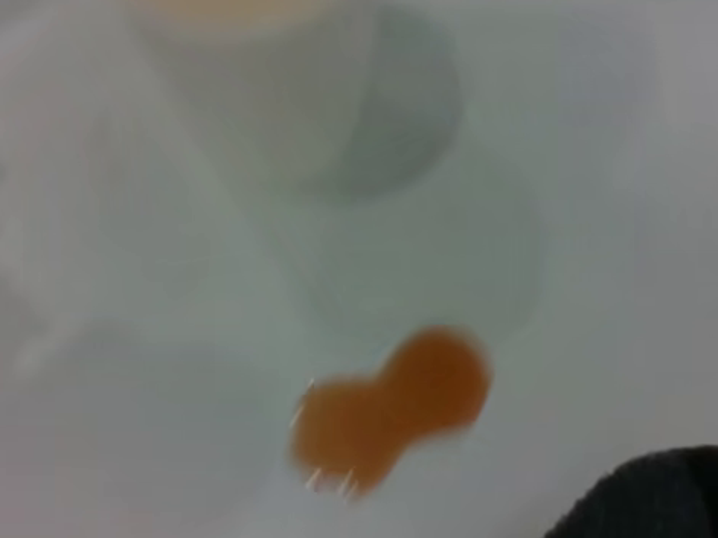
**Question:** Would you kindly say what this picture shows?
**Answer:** It shows a blurry close view of a glossy orange object with two rounded lobes on a pale surface, with a pale, cup-like shape near the top and a dark shape in the lower right corner.

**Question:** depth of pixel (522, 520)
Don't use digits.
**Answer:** Twenty-four centimetres

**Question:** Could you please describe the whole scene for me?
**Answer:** A pale, greyish-white surface fills most of this blurry view, with soft shadows across it. A shiny orange object made of two joined rounded lobes lies below the middle, and a pale shape that looks like a cup stands at the top left. A dark, rounded shape, probably part of the gripper, shows in the bottom right corner.

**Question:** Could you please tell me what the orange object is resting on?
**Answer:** A pale, whitish surface.

